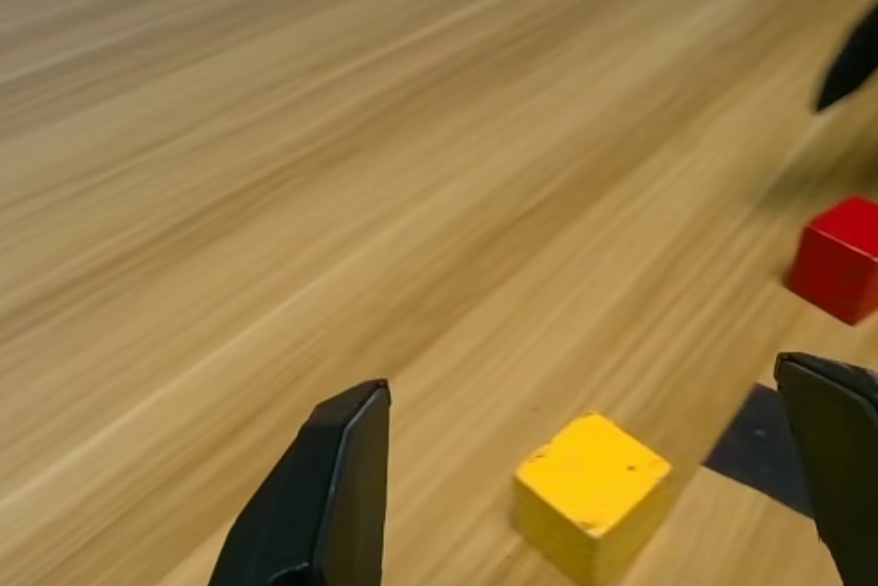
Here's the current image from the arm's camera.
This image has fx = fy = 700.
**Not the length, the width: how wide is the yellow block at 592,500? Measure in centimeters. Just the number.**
5.1

